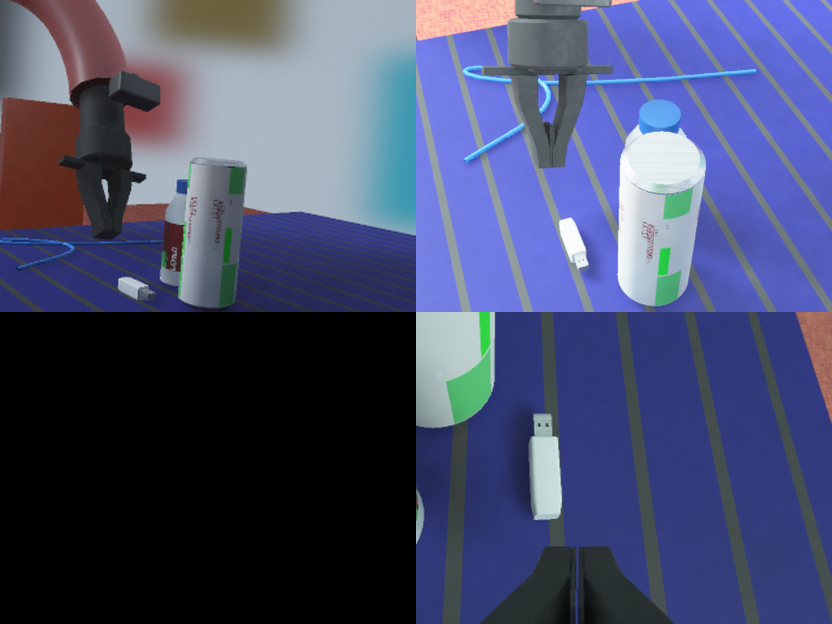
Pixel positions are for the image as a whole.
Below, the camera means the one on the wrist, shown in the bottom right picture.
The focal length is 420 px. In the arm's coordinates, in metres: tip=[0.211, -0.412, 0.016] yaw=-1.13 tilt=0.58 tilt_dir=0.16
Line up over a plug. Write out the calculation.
Plug: at (544, 470)
Spot straight below the gripper: (556, 589)
Error right in the picture ≈ -0.008 m
Error up in the picture ≈ 0.047 m
Picture right, in the arm's axes = (cos(yaw), sin(yaw)) = (cos(-1.13), sin(-1.13)) = (0.427, -0.904)
Picture up, in the arm's axes = (-sin(yaw), cos(yaw)) = (0.904, 0.427)
Move = error right × picture right + error up × picture up = -0.008 × (0.427, -0.904) + 0.047 × (0.904, 0.427) = (0.039, 0.027) m
Goal = tip + move = (0.211, -0.412) + (0.039, 0.027) = (0.250, -0.385) m
Length of the move = √(0.039² + 0.027²) = 0.047 m
Lined up to begin with (within 0.02 m)? 0.047 ≥ 0.02, so no
